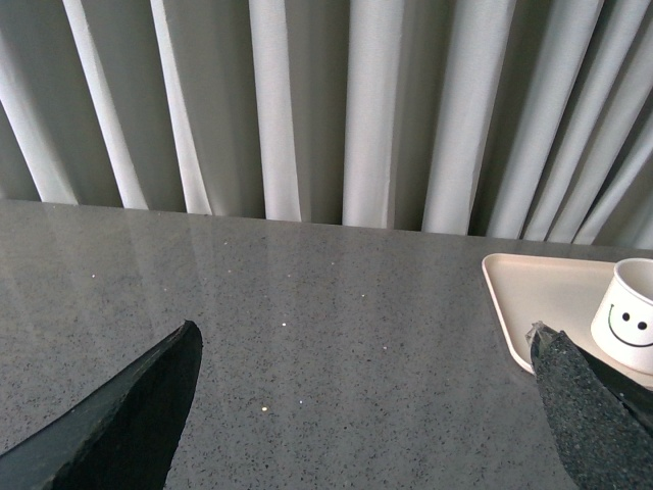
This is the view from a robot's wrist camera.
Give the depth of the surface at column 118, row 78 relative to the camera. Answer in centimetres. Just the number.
58.1
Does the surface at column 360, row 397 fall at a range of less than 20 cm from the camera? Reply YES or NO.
NO.
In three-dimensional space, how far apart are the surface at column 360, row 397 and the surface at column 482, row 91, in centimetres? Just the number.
40.8
